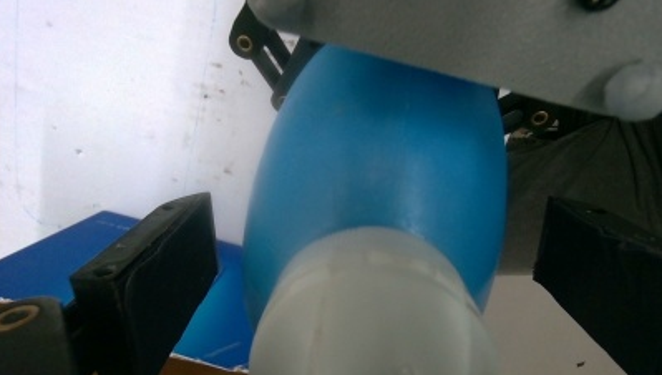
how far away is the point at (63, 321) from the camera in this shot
70 millimeters.
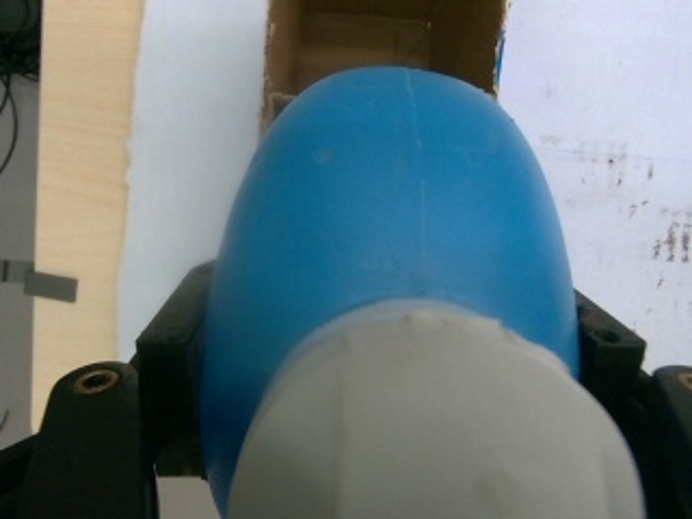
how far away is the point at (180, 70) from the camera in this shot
358 millimeters.
